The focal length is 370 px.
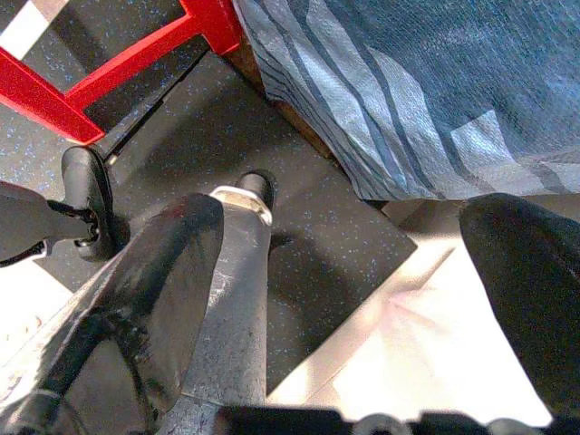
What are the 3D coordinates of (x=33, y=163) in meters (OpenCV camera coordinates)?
(-0.433, -0.083, 0.615)

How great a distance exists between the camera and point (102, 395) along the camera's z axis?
56 millimetres

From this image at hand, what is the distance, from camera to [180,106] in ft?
1.98

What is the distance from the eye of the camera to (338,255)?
646 mm

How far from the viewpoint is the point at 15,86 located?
411 mm

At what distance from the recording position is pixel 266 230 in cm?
26.7

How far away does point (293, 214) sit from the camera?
0.63 metres

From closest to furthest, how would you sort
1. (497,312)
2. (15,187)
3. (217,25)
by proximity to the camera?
(497,312)
(15,187)
(217,25)

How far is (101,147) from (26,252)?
10.28 inches

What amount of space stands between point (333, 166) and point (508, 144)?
1.393 ft

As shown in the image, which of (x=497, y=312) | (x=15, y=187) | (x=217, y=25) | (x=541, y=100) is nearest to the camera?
(x=497, y=312)

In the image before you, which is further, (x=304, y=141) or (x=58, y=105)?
(x=304, y=141)

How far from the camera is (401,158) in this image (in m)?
0.33

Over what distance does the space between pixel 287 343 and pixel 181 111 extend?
0.45 m

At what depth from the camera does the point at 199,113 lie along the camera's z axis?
0.60m

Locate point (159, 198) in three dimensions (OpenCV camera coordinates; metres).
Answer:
(-0.222, -0.025, 0.621)

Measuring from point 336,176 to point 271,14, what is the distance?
1.161 ft

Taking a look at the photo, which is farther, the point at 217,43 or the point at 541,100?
the point at 217,43

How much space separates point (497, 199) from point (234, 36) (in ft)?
1.90

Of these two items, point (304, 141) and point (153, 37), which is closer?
point (153, 37)

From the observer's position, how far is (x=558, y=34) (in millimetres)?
139

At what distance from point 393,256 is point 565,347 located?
0.61 meters

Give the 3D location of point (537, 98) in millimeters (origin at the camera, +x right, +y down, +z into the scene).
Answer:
(112, -52, 163)
